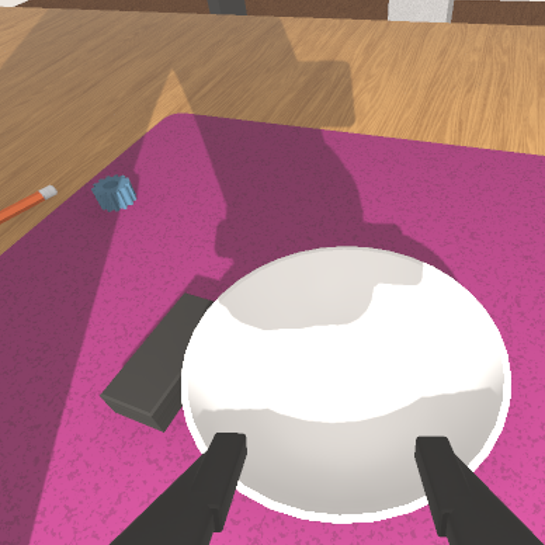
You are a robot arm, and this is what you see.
Prompt: With a tolerance of 4.1 cm, is the gripper pointed at the block seen at 158,368? (yes/no)
Response: no

Prompt: With a tolerance of 2 cm, is the gripper pointed at the bowl seen at 344,379? (yes/no)
Response: no

Prompt: With a tolerance of 2.2 cm, is the gripper pointed at the surface at 374,233? (yes/no)
Response: no

